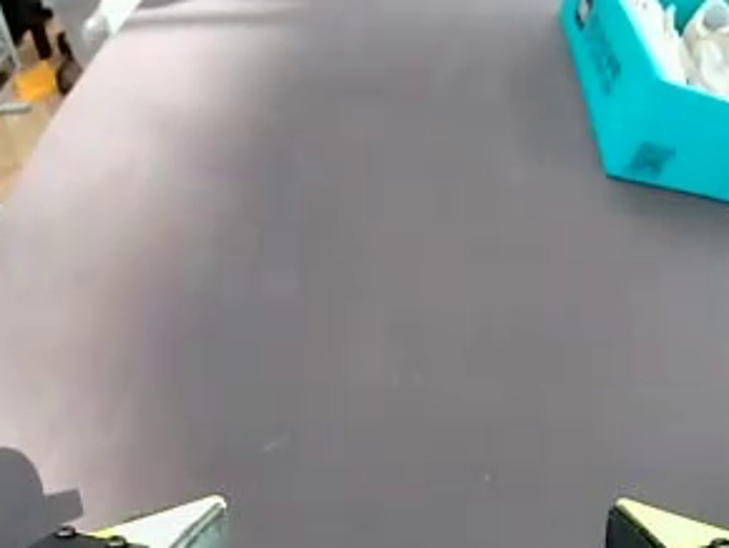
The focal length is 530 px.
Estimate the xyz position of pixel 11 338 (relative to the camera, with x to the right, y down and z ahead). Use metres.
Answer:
(-0.319, 0.049, 0.397)

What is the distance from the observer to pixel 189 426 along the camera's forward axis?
0.37 m

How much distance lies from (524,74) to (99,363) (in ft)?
1.87

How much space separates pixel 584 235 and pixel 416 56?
311mm

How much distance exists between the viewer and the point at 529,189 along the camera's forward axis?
50.5 centimetres

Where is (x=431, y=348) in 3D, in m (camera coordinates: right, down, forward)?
(0.052, 0.058, 0.409)

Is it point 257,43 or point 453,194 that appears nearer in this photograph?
point 453,194

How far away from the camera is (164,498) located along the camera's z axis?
33.7 cm

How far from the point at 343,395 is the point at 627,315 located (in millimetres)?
261

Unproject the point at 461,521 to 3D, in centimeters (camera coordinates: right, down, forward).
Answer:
(6.5, 17.2, 33.6)

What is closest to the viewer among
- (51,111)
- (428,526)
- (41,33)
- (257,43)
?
(428,526)

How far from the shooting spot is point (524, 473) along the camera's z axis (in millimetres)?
356

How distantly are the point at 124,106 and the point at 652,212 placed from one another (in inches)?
23.79

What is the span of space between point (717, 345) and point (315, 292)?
1.233 feet

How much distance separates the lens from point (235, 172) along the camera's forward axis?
0.50m

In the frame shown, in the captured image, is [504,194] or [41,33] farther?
[41,33]

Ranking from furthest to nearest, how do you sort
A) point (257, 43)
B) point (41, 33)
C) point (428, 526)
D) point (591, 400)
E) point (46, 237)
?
point (41, 33) > point (257, 43) > point (46, 237) > point (591, 400) > point (428, 526)

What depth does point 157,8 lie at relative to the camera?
26.90 inches

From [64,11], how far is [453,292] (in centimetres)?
90.8

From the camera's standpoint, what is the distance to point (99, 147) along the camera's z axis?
52.1 cm

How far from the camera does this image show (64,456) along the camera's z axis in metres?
0.35

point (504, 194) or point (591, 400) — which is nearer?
point (591, 400)

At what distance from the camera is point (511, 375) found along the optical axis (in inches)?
15.66
